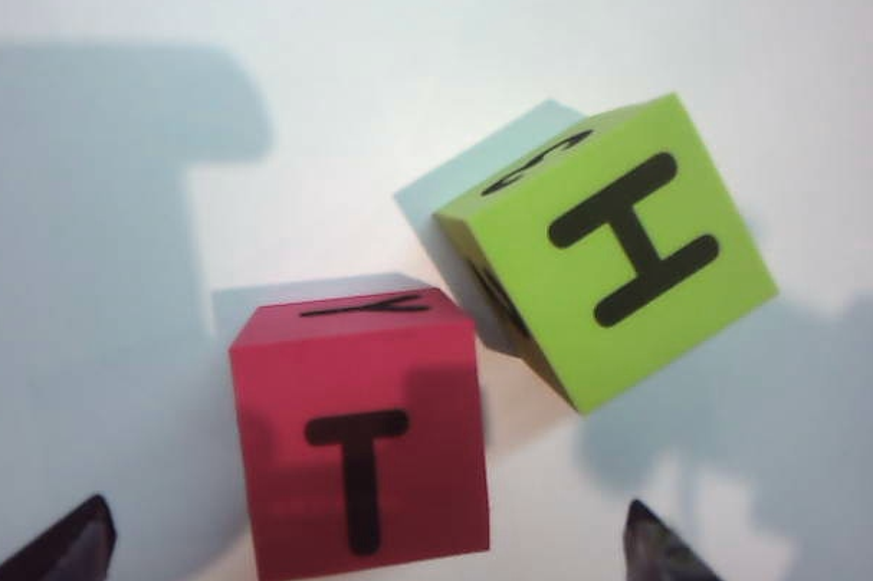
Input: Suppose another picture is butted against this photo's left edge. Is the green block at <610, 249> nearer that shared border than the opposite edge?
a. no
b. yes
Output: a
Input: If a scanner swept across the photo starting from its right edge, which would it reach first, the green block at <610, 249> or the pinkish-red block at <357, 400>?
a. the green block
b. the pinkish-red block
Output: a
